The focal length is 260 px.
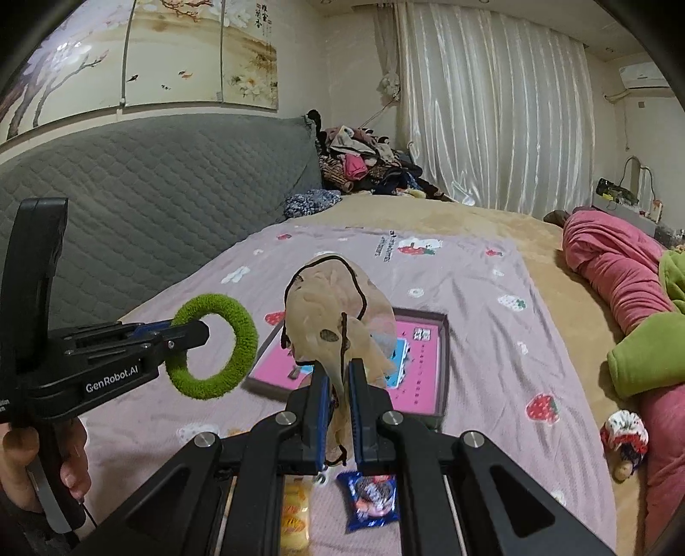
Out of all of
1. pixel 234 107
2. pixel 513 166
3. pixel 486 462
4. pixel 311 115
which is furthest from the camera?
pixel 513 166

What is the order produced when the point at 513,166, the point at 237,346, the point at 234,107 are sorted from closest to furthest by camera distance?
the point at 237,346
the point at 234,107
the point at 513,166

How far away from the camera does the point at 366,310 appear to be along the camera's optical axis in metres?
0.13

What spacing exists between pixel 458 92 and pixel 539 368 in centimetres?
254.7

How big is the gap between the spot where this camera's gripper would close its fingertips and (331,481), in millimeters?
218

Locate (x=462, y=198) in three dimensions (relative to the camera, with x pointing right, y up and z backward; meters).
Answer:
(1.102, 0.909, -2.076)

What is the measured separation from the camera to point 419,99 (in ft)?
6.15

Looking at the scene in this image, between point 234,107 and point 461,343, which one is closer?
point 461,343

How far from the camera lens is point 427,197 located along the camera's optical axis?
1.99 m

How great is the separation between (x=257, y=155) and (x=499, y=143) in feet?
7.26

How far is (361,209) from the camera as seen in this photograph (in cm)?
132.4

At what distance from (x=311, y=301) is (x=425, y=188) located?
224.0 centimetres

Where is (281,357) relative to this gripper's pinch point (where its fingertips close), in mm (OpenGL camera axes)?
(-105, -67, -320)

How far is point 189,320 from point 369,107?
280.8cm

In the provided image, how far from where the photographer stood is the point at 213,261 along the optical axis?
765 millimetres

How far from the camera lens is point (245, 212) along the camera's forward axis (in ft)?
3.47

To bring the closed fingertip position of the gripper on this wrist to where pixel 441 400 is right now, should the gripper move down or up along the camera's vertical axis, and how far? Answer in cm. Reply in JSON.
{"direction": "down", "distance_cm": 11.0}

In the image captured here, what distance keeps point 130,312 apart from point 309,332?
29.12 inches

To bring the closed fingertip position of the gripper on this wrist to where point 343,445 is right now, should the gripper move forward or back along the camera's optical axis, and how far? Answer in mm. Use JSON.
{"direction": "back", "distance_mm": 18}

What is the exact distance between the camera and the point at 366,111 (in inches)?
85.44

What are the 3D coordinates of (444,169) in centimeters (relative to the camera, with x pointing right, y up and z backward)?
(96.8, 121.2, -210.1)

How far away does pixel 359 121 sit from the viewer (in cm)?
223.6

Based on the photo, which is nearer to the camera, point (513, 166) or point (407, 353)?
point (407, 353)

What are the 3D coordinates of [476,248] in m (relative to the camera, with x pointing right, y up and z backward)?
(0.462, 0.171, -0.795)

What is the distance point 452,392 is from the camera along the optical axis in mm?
357

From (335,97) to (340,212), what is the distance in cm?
188.0

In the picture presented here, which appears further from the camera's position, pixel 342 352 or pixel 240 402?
pixel 240 402
